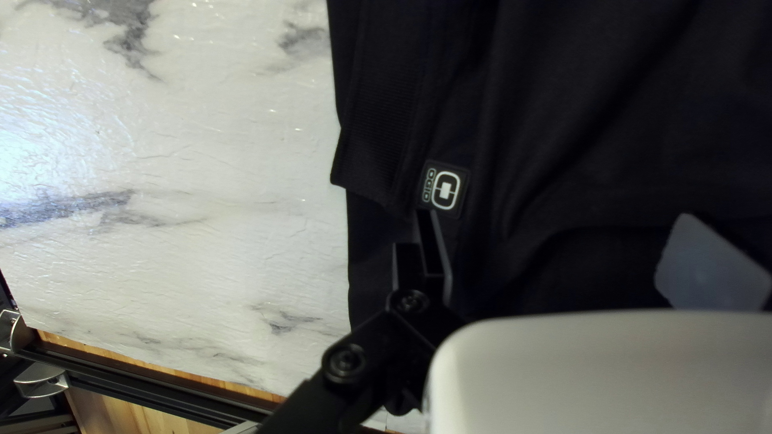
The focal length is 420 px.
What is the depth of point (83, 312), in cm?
32.1
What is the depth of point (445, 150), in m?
0.181
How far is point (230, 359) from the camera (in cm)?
30.4
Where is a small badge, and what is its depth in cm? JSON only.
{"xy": [443, 180], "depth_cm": 18.4}
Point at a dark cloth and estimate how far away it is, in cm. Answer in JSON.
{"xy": [593, 100], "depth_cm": 15.4}
